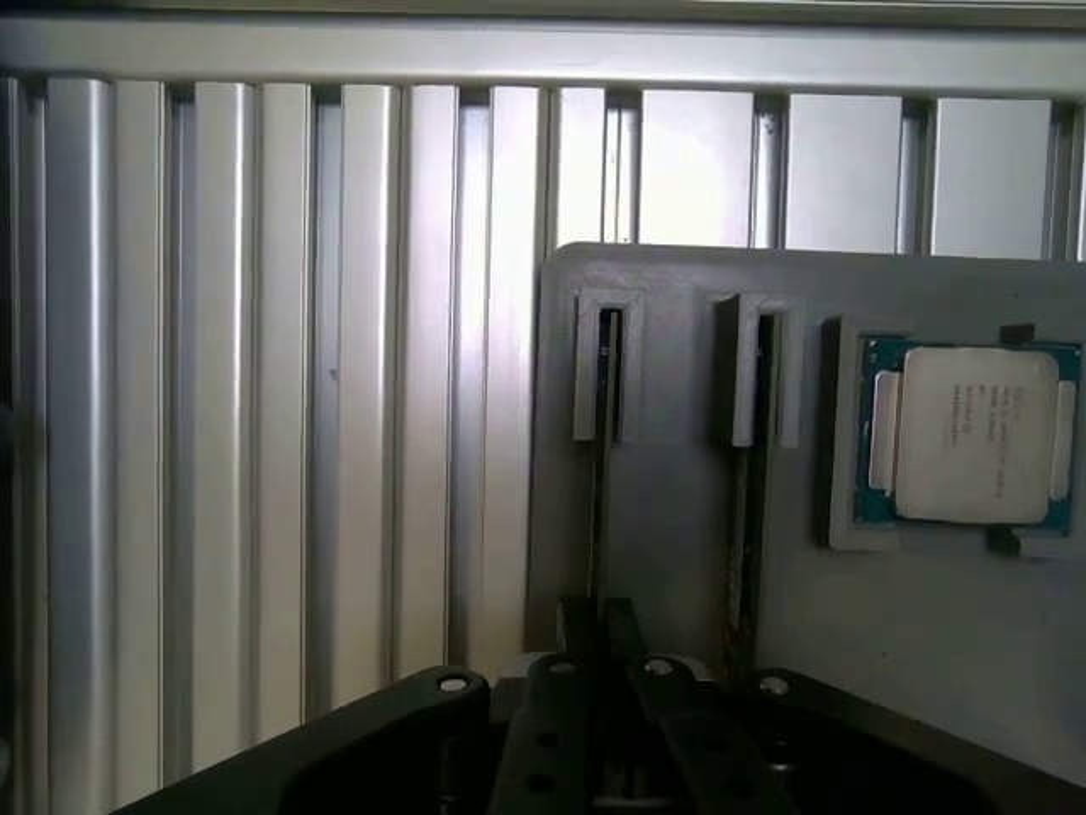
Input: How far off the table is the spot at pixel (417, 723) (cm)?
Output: About 9.4 centimetres
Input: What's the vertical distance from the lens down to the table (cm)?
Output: About 18.4 centimetres
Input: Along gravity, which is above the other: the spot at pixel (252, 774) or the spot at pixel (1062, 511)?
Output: The spot at pixel (252, 774)
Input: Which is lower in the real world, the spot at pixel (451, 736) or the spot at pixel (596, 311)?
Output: The spot at pixel (596, 311)
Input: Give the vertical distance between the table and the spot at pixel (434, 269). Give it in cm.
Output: About 0.0 centimetres
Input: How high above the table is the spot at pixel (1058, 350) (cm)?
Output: About 2.1 centimetres
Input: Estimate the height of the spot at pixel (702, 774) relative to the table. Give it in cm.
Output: About 10.9 centimetres
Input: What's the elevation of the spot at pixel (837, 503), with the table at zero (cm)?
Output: About 2.0 centimetres
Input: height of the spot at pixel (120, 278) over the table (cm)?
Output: About 0.0 centimetres
